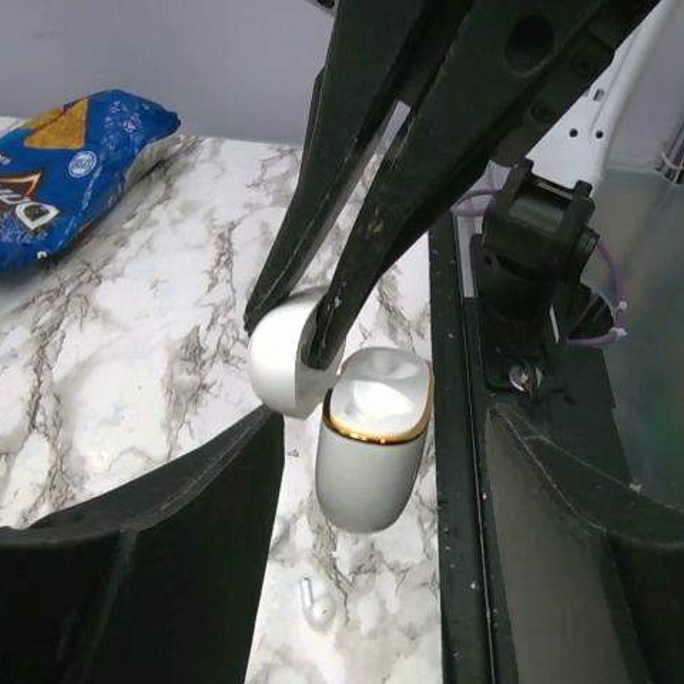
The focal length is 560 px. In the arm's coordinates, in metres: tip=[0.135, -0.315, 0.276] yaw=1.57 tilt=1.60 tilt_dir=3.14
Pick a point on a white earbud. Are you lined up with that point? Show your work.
White earbud: pixel (321, 609)
Going straight down, the gripper lands at: (384, 419)
Gap right in the image ≈ -0.026 m
Gap up in the image ≈ 0.025 m, after correcting for the viewing angle (in raw pixels, the point is below the landing spot)
Image right, in the arm's axes = (cos(yaw), sin(yaw)) = (cos(1.57), sin(1.57)) = (0.001, 1.000)
Image up, in the arm's axes = (-sin(yaw), cos(yaw)) = (-1.000, 0.001)
Move = gap right × image right + gap up × image up = -0.026 × (0.001, 1.000) + 0.025 × (-1.000, 0.001) = (-0.025, -0.026) m
Target = tip + move = (0.135, -0.315) + (-0.025, -0.026) = (0.110, -0.341) m
Length of the move = √((-0.025)² + (-0.026)²) = 0.036 m
Lined up (within 0.02 m)? 0.036 ≥ 0.02, so no
